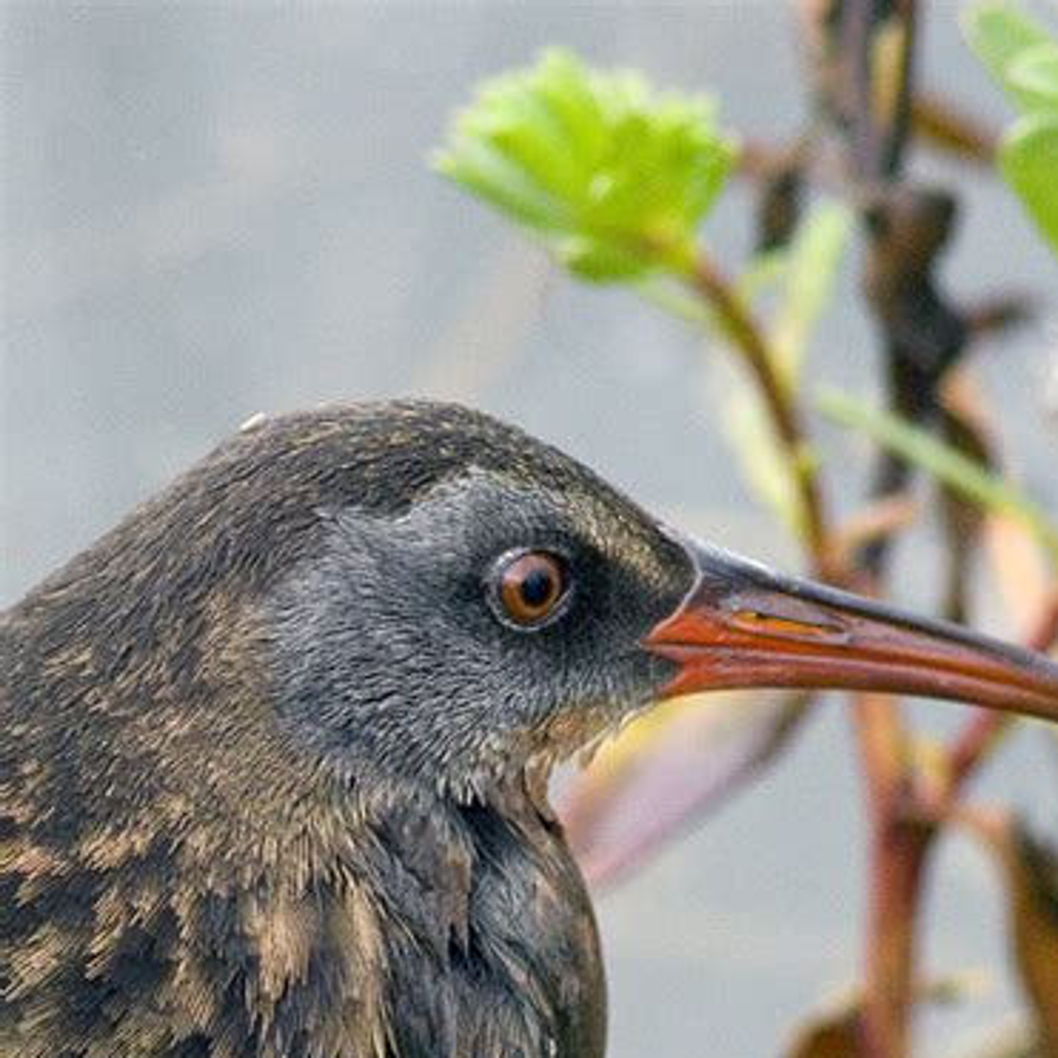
Prompt: Planning a pinch grasp on the thin branch at <774, 406>: how wide is it?
Response: about 0.1 in

Prompt: Is the green foliage at <591, 163>'s width bigger than 0.38 in? Write 1 for yes and 0 for no.
Response: 1

